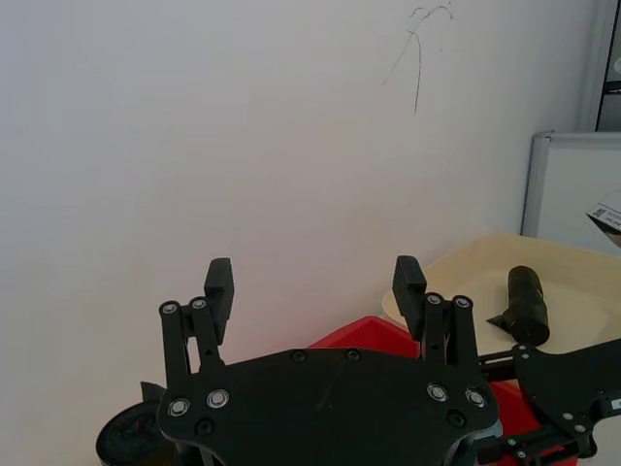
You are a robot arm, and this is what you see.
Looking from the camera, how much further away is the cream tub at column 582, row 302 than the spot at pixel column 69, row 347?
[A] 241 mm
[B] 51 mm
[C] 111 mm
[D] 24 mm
A
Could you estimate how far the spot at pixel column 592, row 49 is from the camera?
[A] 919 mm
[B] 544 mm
A
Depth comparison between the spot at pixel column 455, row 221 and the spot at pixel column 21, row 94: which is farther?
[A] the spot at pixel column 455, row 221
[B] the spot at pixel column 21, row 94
A
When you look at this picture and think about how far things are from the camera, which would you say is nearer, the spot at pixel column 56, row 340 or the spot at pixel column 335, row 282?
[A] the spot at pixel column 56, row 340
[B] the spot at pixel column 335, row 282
A
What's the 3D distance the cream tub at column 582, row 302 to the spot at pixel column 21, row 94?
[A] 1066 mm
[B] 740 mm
B
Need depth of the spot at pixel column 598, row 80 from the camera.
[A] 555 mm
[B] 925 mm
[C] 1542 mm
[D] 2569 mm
B
